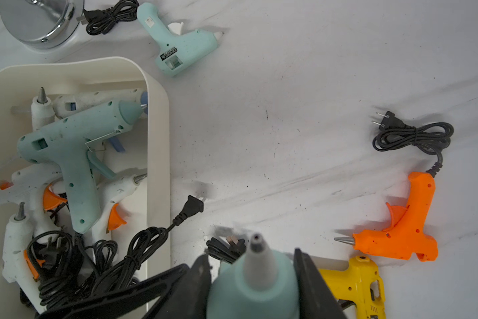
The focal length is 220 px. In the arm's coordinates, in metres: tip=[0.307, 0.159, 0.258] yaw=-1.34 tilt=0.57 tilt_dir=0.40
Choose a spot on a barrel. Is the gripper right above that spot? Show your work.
Barrel: pixel (254, 292)
Where the gripper would land: (255, 266)
Error right in the image ≈ 0.002 m
Error up in the image ≈ 0.001 m
Image right, in the arm's axes = (cos(yaw), sin(yaw)) = (cos(-1.34), sin(-1.34)) = (0.229, -0.973)
Image up, in the arm's axes = (-sin(yaw), cos(yaw)) = (0.973, 0.229)
Move = error right × image right + error up × image up = 0.002 × (0.229, -0.973) + 0.001 × (0.973, 0.229) = (0.001, -0.002) m
Goal = tip + move = (0.307, 0.159) + (0.001, -0.002) = (0.308, 0.157) m
Length of the move = √(0.001² + (-0.002)²) = 0.002 m
Lined up (within 0.02 m)? 0.002 < 0.02, so yes
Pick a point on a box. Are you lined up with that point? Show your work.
Box: pixel (158, 132)
Where the gripper would land: (255, 266)
Error right in the image ≈ -0.155 m
Error up in the image ≈ 0.079 m
Image right, in the arm's axes = (cos(yaw), sin(yaw)) = (cos(-1.34), sin(-1.34)) = (0.229, -0.973)
Image up, in the arm's axes = (-sin(yaw), cos(yaw)) = (0.973, 0.229)
Move = error right × image right + error up × image up = -0.155 × (0.229, -0.973) + 0.079 × (0.973, 0.229) = (0.041, 0.169) m
Goal = tip + move = (0.307, 0.159) + (0.041, 0.169) = (0.348, 0.328) m
Length of the move = √(0.041² + 0.169²) = 0.174 m
Lined up (within 0.02 m)? 0.174 ≥ 0.02, so no
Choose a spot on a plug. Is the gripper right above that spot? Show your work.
Plug: pixel (191, 207)
Where the gripper would land: (255, 266)
Error right in the image ≈ -0.120 m
Error up in the image ≈ -0.021 m, after correcting for the viewing angle (in raw pixels, the point is above the landing spot)
Image right, in the arm's axes = (cos(yaw), sin(yaw)) = (cos(-1.34), sin(-1.34)) = (0.229, -0.973)
Image up, in the arm's axes = (-sin(yaw), cos(yaw)) = (0.973, 0.229)
Move = error right × image right + error up × image up = -0.120 × (0.229, -0.973) + (-0.021) × (0.973, 0.229) = (-0.048, 0.112) m
Goal = tip + move = (0.307, 0.159) + (-0.048, 0.112) = (0.259, 0.271) m
Length of the move = √((-0.048)² + 0.112²) = 0.122 m
Lined up (within 0.02 m)? 0.122 ≥ 0.02, so no
